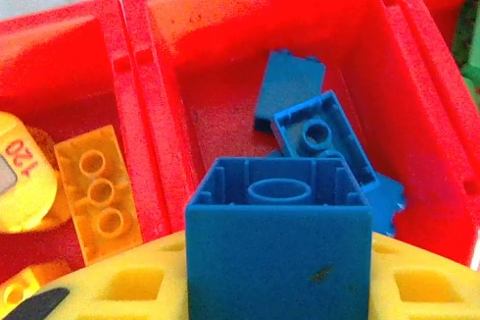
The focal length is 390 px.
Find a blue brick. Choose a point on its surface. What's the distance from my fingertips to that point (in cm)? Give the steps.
Where the fingertips would meet: at (278, 250), depth ≈ 9.4 cm
Blue brick: at (277, 257), depth ≈ 6.4 cm
Ahead = object depth − fingertip depth = 6.4 − 9.4 = -3.0 cm
Right of the fingertips ≈ 0.0 cm
Down from the fingertips ≈ -0.9 cm
Distance = √(ahead² + right² + down²) = √((-3.0)² + 0.0² + (-0.9)²) = 3.1 cm
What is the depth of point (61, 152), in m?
0.199
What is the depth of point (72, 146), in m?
0.202
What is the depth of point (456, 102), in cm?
16.1
